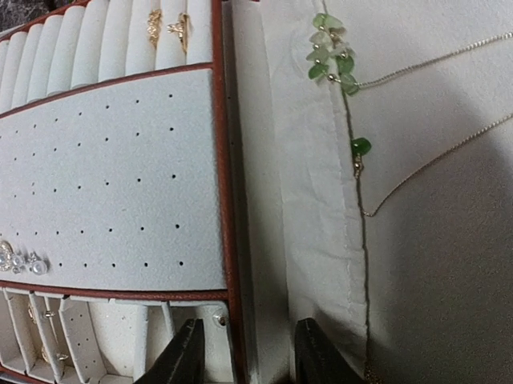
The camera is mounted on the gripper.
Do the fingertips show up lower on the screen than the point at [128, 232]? Yes.
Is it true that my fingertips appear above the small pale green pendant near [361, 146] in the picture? No.
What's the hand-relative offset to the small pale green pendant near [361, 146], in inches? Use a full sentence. The gripper-frame move from the fingertips to the small pale green pendant near [361, 146] is 1.4 inches to the right, 2.6 inches up and 0.8 inches forward.
